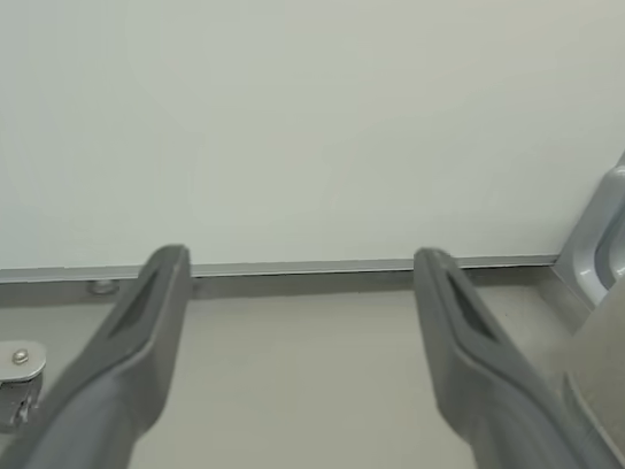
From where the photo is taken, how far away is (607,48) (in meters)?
0.637

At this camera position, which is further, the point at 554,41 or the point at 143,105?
the point at 554,41

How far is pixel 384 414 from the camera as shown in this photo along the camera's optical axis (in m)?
0.653

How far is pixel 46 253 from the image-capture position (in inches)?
23.62

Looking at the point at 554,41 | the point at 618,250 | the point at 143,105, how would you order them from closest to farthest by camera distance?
the point at 143,105
the point at 554,41
the point at 618,250

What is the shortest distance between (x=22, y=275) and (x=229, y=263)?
23.4 cm

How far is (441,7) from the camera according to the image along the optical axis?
551 mm

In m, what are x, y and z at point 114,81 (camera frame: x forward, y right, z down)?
(0.505, -0.181, -0.141)

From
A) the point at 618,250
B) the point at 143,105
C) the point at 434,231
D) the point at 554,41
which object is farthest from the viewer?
the point at 618,250

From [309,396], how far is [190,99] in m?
0.356

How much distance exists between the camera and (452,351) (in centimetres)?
8.7

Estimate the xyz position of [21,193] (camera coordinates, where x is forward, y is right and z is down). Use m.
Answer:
(0.548, -0.292, -0.041)

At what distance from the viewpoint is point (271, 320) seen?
2.403 ft

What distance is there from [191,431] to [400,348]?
292 millimetres

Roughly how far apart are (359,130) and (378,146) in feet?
0.113

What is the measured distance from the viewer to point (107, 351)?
82mm

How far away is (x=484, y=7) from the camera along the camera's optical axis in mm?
564

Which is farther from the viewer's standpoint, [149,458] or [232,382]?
[232,382]

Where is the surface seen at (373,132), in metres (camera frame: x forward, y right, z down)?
(0.619, 0.068, -0.112)

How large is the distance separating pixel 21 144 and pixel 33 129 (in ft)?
0.067

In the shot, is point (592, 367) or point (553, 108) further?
point (553, 108)

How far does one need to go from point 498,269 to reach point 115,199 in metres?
0.608

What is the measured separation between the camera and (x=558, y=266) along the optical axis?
84.2cm
